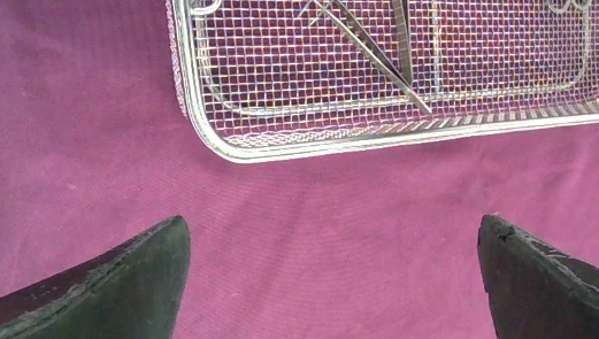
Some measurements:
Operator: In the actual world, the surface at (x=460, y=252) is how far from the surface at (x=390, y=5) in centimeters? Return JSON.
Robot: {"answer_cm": 18.3}
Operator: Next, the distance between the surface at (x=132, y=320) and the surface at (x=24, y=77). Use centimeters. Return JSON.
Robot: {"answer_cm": 18.1}
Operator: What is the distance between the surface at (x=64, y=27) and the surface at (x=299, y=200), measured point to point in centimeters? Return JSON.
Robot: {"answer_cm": 15.5}
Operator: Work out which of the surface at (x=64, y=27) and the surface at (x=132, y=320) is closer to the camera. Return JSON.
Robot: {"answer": "surface at (x=132, y=320)"}
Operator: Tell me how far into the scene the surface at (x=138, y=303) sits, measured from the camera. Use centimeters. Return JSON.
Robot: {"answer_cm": 11.5}
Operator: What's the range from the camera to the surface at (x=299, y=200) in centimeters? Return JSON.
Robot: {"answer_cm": 30.5}
